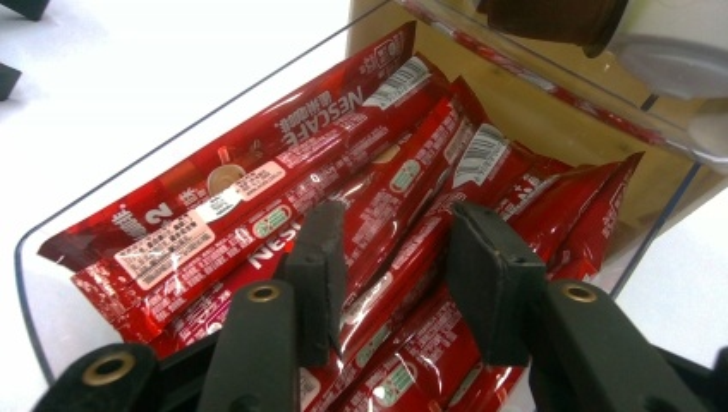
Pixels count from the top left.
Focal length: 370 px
Q1. Is the spot at pixel (411, 224) or is the spot at pixel (467, 304) the farther one from the camera?
(A) the spot at pixel (411, 224) (B) the spot at pixel (467, 304)
A1. A

Q2. closest to cam between the spot at pixel (624, 225) and the spot at pixel (715, 232)?
(A) the spot at pixel (715, 232) (B) the spot at pixel (624, 225)
A2. B

Q3. Find which of the spot at pixel (229, 79) and the spot at pixel (552, 272) lies farther from the camera.
(A) the spot at pixel (552, 272) (B) the spot at pixel (229, 79)
A3. B

Q4. Range to the spot at pixel (400, 344)?
(A) 0.054 m (B) 0.335 m (C) 0.100 m (D) 0.183 m
A4. C

